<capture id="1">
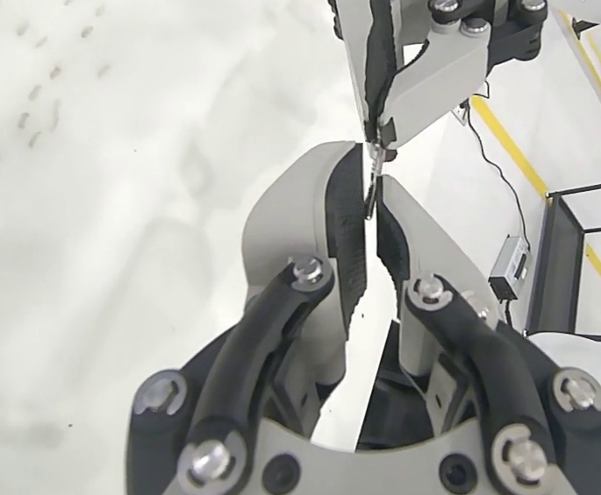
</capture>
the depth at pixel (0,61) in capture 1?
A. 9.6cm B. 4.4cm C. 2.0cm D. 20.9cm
D.
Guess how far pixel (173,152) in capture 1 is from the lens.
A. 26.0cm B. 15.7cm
A.
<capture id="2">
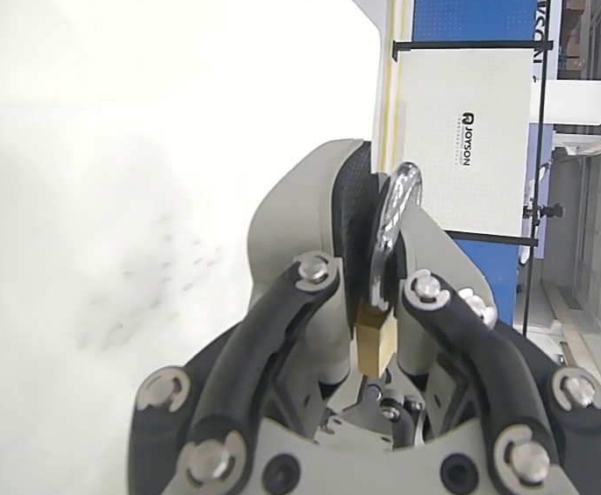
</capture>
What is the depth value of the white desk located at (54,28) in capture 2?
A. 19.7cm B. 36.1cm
A.
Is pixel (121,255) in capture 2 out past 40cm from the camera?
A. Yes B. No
B.
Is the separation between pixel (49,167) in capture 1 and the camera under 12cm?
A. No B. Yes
A.
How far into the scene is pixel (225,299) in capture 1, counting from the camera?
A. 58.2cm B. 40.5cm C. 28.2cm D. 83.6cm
C.
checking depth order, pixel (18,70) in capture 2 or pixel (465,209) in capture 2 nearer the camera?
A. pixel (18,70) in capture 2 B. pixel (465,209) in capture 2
A.
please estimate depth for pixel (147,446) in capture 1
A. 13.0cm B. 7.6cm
B.
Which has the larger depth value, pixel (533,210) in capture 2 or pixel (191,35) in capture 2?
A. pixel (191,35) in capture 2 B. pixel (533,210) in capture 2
B.
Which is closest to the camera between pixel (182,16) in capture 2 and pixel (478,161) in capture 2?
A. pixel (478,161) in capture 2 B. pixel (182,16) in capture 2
B.
